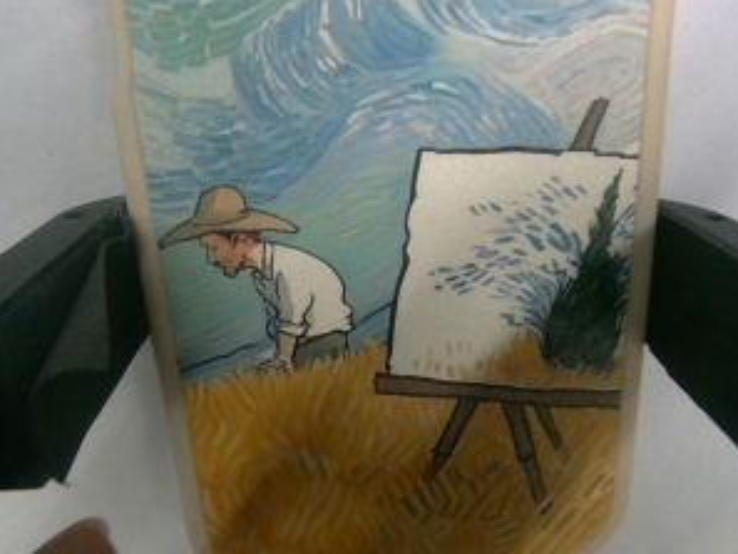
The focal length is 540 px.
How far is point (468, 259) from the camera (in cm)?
7.9
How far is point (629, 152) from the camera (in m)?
0.079
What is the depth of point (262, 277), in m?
0.080
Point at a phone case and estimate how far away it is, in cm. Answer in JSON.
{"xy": [386, 267], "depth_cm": 8.0}
